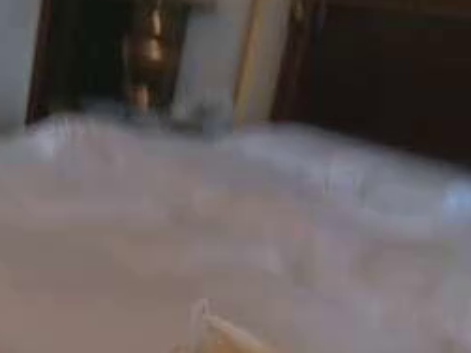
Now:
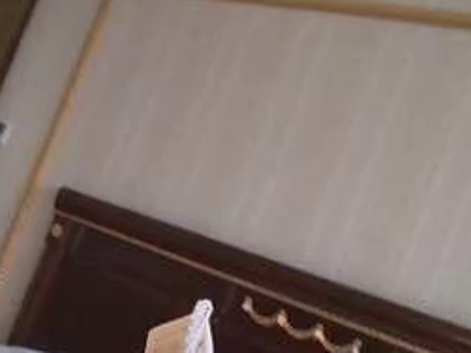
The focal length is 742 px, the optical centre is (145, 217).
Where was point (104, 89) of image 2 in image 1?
out of view
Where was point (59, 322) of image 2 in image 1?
[315, 102]
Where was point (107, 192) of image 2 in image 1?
out of view
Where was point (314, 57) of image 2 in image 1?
out of view
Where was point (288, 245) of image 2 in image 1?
out of view
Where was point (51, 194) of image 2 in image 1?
out of view
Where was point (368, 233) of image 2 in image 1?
out of view
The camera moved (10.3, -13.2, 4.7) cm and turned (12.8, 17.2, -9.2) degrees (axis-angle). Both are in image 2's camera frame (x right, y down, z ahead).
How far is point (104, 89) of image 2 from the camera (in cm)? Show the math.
Same point in image 1: out of view, so can't triangulate
Estimated depth ≈ 265.3 cm
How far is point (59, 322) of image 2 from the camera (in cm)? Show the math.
Same point in image 1: (315, 102)
Lens distortion: small
Without the rotation = (315, 102) rotated by (-12.8, -17.2, 9.2) degrees = (91, 280)
Shift in y = 280 − 322 = -42 px
Pixels from centre = 280 − 217 = 63 px
Depth = (focal length × move down − pixels from centre × move ahead) / shift = (742 × (-13.2) − 63 × 4.7) / (-42) = (-9794.4 − 296.1) / (-42) = -10090.5 / (-42) = 240.2 cm
